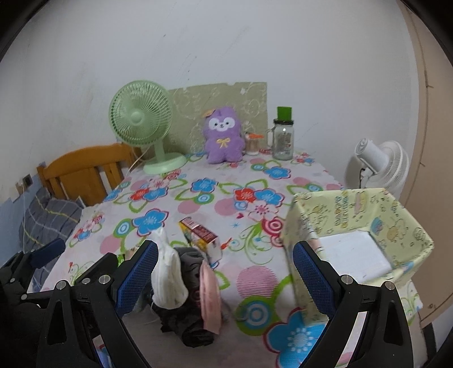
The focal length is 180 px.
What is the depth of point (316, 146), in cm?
68.7
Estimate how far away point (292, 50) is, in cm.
47.6
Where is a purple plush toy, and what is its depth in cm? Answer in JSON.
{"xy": [225, 145], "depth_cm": 56.5}
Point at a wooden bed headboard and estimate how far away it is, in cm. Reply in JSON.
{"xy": [76, 170], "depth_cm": 70.7}
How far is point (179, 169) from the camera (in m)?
0.58
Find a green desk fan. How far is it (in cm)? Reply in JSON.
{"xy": [140, 113], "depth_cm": 41.6}
